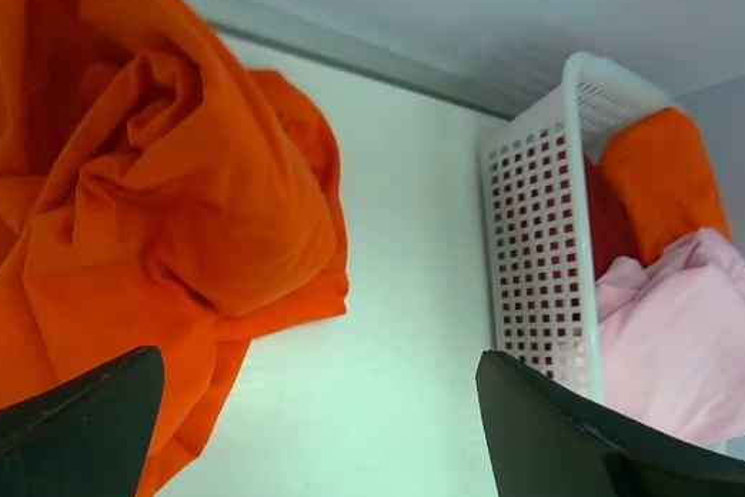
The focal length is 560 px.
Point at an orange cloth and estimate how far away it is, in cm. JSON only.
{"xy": [655, 166], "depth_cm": 47.8}
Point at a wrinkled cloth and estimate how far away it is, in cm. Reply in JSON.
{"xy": [684, 352], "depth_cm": 41.8}
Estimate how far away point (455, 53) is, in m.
0.452
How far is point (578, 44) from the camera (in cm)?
45.5
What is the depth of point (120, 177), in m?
0.194
